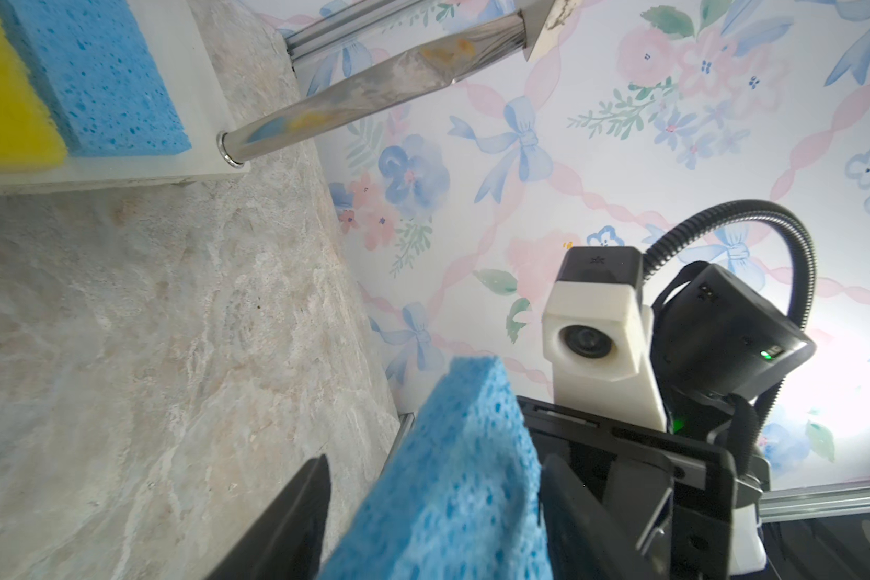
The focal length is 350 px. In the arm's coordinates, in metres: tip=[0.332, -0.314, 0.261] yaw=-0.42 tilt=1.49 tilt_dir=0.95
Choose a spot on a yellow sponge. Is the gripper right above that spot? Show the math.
Yellow sponge: pixel (19, 127)
Going straight down, the gripper lands: left of the picture
Gap right in the picture ≈ -0.110 m (measured in the arm's xy plane; from this camera angle, the point appears right of the landing spot)
Gap up in the picture ≈ 0.125 m
Picture right, in the arm's axes = (cos(yaw), sin(yaw)) = (cos(-0.42), sin(-0.42)) = (0.913, -0.408)
Picture up, in the arm's axes = (-sin(yaw), cos(yaw)) = (0.408, 0.913)
Move = gap right * picture right + gap up * picture up = -0.110 * (0.913, -0.408) + 0.125 * (0.408, 0.913) = (-0.049, 0.159) m
New position = tip + move = (0.332, -0.314) + (-0.049, 0.159) = (0.283, -0.155) m
Distance to move = sqrt((-0.049)^2 + 0.159^2) = 0.166 m
Lined up (within 0.02 m)? 0.166 >= 0.02, so no
